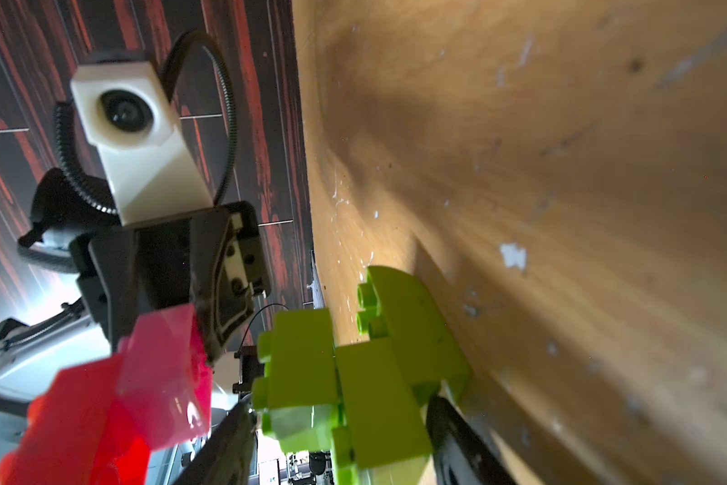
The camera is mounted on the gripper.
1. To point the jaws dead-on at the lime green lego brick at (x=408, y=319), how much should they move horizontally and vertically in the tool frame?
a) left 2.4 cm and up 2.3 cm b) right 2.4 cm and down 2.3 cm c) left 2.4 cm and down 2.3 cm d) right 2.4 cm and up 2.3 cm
d
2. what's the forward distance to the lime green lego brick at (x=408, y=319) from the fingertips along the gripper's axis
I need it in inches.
0.6 in
